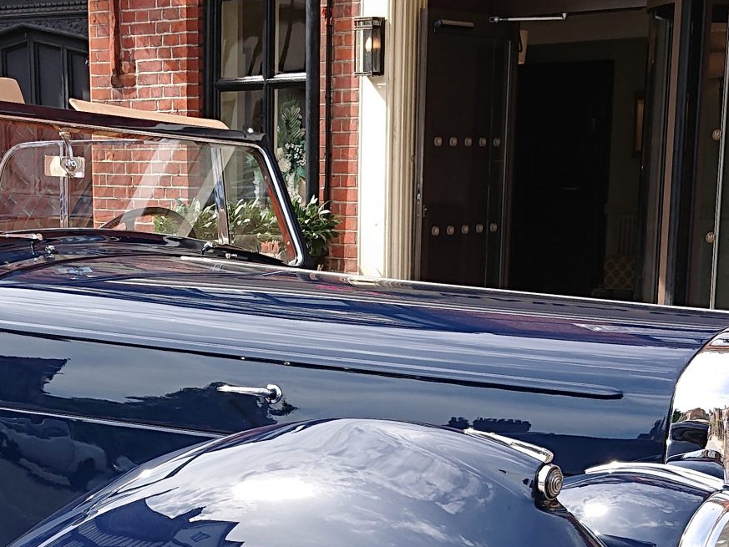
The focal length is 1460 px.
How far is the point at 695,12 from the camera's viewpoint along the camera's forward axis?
8.02 metres

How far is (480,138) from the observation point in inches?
370

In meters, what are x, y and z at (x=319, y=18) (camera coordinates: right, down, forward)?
(-0.29, -1.53, 9.09)

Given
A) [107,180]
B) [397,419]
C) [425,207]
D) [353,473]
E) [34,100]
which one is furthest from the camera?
[34,100]

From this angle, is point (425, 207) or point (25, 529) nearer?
point (25, 529)

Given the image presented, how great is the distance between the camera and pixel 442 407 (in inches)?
101

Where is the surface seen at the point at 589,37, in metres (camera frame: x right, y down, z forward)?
(1.70, -1.80, 11.86)

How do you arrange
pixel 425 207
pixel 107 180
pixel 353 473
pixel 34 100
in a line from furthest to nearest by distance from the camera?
1. pixel 34 100
2. pixel 425 207
3. pixel 107 180
4. pixel 353 473

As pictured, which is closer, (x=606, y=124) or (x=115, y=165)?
(x=115, y=165)

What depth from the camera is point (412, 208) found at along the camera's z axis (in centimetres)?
897

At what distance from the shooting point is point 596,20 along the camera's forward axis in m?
11.6

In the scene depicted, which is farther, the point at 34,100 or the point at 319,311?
the point at 34,100

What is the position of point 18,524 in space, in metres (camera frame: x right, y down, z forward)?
(-0.70, 0.50, 2.86)

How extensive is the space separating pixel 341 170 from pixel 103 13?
7.07 feet

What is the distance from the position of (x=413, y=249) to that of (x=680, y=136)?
171cm

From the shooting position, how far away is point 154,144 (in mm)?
3960

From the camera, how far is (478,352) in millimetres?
2628

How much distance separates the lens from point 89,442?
9.17 feet

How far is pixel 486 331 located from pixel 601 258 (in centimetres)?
993

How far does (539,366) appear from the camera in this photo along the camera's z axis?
2.58 metres

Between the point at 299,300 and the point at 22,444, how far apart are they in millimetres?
628

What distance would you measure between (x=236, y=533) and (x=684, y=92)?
20.9 feet

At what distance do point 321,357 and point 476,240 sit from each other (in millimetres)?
6870
